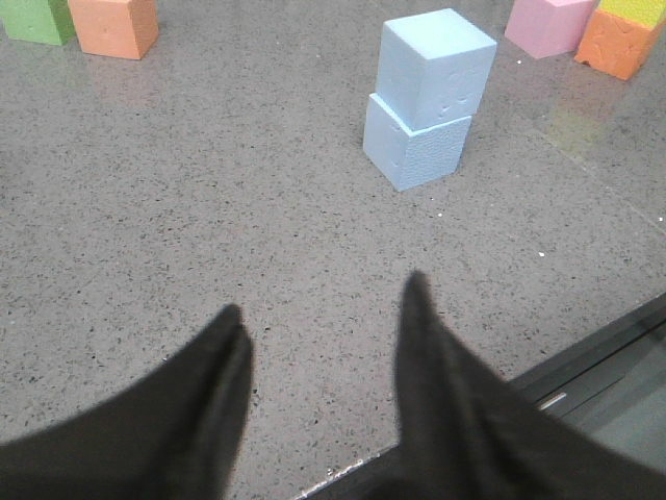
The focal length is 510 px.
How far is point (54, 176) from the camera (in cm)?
41.2
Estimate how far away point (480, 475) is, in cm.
7.5
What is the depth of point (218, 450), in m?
0.089
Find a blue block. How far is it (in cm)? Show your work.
Position in the image: (412, 156)
Edges: (364, 137), (458, 159)
Size in the image = √((458 - 364)² + (159 - 137)²) = 97 px
Physical size ≈ 8.2 cm
Distance = focal length · physical size / size in the image = 510 · 8.2 / 97 = 43.1 cm
